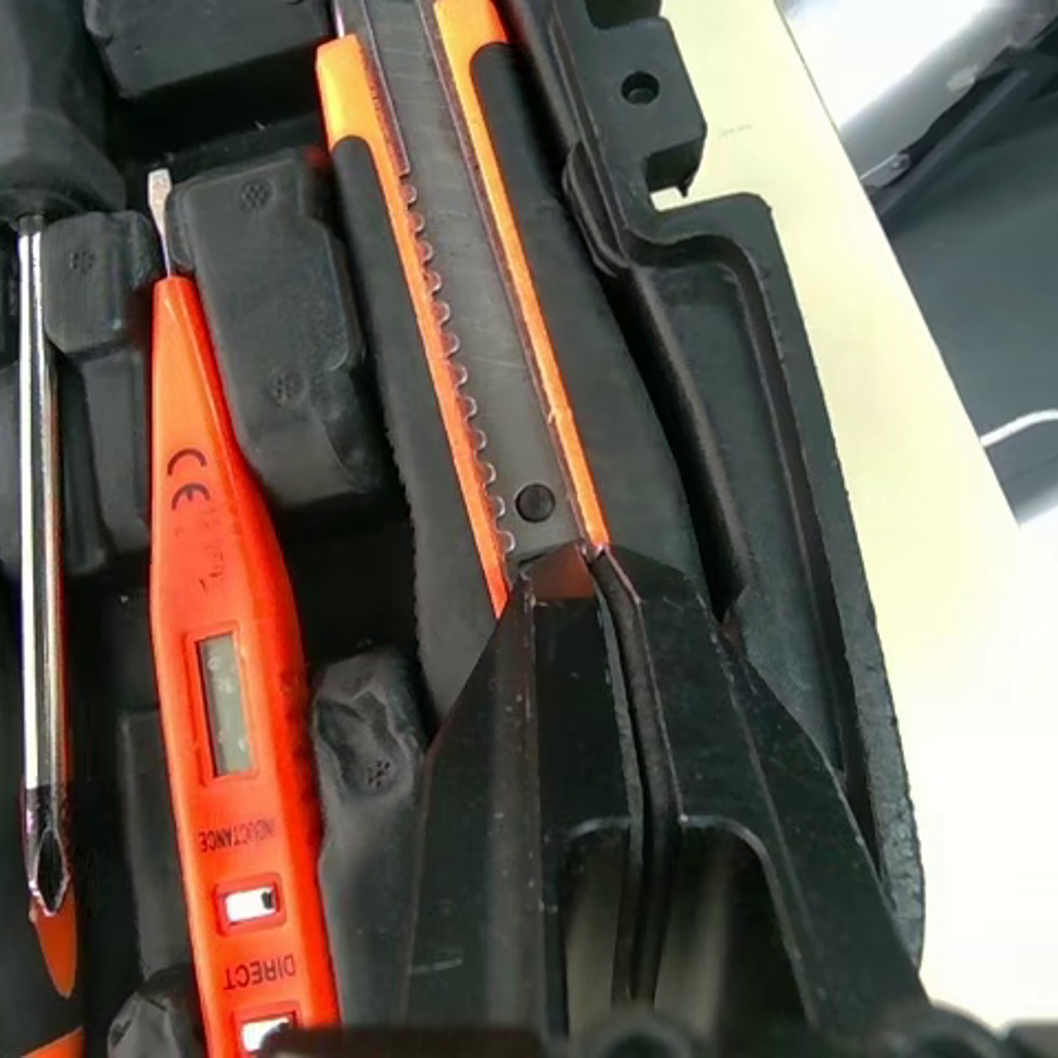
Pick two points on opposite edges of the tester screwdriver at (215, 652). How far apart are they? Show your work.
Physical size ≈ 1.7 cm
Endpoints: (156, 660), (301, 643)
Apparent size = √((301 − 156)² + (660 − 643)²) = 146 px
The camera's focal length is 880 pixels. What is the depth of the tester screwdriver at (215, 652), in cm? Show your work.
Distance from the camera = focal length × physical size ÷ apparent size = 880 × 1.7 ÷ 146 = 10.2 cm
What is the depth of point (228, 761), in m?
0.102
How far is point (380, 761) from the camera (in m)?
0.102
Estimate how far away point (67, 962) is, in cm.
10.8
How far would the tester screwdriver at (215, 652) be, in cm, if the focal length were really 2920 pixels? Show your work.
Distance from the camera = focal length × physical size ÷ apparent size = 2920 × 1.7 ÷ 146 = 34.0 cm
